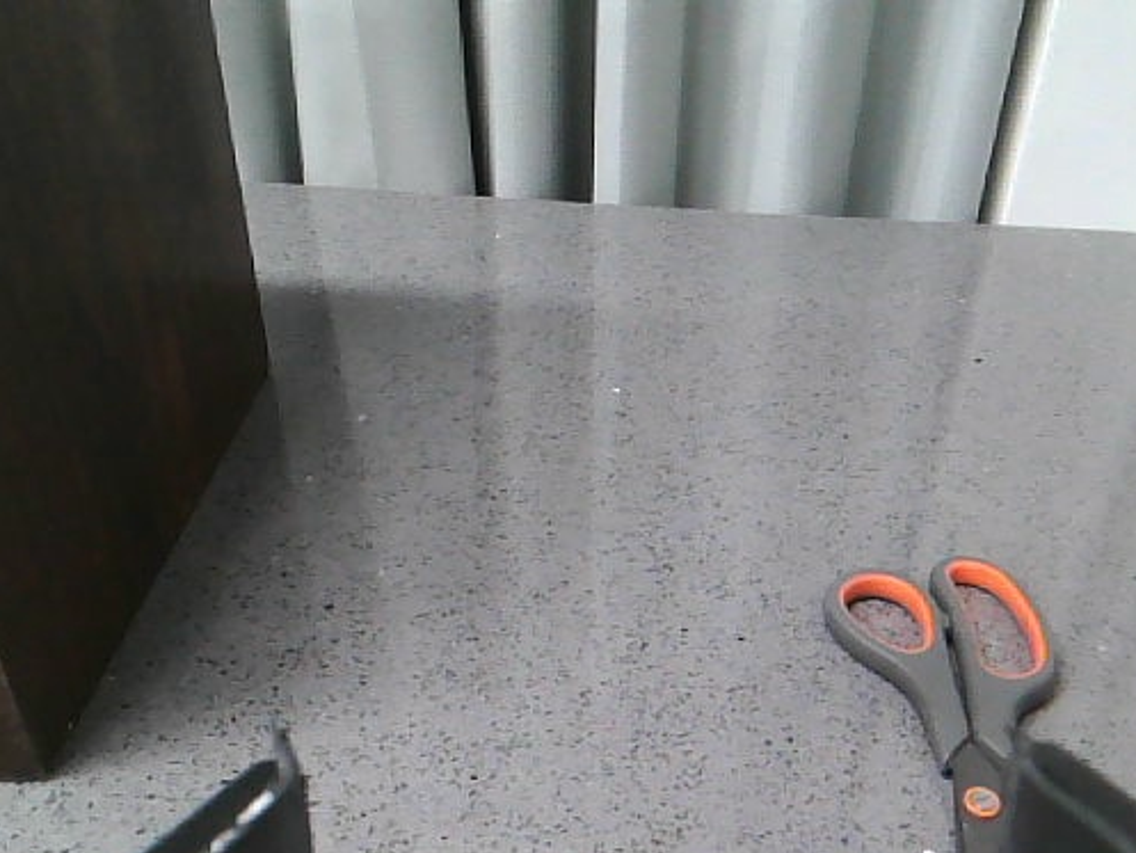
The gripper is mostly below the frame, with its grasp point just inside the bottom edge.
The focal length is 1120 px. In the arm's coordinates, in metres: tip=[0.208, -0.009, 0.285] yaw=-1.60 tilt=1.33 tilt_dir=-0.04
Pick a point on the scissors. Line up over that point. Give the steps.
Scissors: pixel (968, 703)
Where the gripper would land: below the picture
Gap right in the picture ≈ 0.107 m
Gap up in the picture ≈ 0.188 m
Picture right, in the arm's axes = (cos(yaw), sin(yaw)) = (cos(-1.60), sin(-1.60)) = (-0.029, -1.000)
Picture up, in the arm's axes = (-sin(yaw), cos(yaw)) = (1.000, -0.029)
Move = gap right · picture right + gap up · picture up = 0.107 · (-0.029, -1.000) + 0.188 · (1.000, -0.029) = (0.185, -0.112) m
Goal = tip + move = (0.208, -0.009) + (0.185, -0.112) = (0.393, -0.121) m
Length of the move = √(0.185² + (-0.112)²) = 0.216 m
Lined up before the move (within 0.02 m)? 0.216 ≥ 0.02, so no
